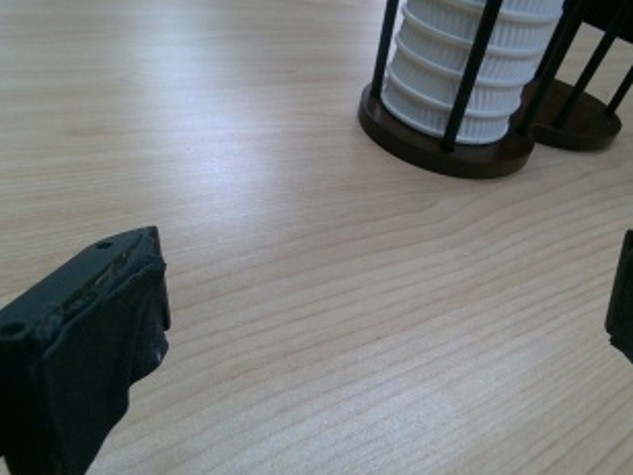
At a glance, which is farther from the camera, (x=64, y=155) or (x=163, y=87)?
(x=163, y=87)

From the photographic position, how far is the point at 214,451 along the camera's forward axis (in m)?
0.12

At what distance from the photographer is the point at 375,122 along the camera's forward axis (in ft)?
0.81

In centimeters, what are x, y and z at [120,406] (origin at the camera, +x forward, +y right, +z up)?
(7.4, -3.2, -2.7)

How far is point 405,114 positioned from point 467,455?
17.9 cm

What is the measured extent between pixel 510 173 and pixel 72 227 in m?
0.21

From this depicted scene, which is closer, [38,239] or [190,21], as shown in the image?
[38,239]

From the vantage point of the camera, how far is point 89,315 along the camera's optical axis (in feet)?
0.21

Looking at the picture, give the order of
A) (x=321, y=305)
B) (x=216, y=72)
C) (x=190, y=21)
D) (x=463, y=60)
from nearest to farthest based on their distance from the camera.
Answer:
(x=321, y=305) → (x=463, y=60) → (x=216, y=72) → (x=190, y=21)

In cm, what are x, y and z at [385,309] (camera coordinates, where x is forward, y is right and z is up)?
(16.1, 2.5, -2.6)

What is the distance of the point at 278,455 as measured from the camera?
0.388ft

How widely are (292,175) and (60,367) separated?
164mm

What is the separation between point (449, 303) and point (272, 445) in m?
0.08

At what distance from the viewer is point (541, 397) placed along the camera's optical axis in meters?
0.14

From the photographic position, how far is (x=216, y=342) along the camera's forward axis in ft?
0.47

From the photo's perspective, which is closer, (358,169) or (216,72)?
(358,169)

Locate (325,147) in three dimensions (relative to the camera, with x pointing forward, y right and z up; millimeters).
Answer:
(240, 5, 49)

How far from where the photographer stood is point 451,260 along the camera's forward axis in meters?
0.19

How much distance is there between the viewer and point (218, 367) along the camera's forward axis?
13.5 cm

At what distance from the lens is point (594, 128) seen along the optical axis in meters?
0.29

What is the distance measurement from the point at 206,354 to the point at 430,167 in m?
0.15

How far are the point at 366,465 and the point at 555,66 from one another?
0.747ft

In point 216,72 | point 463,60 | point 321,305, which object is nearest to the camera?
point 321,305
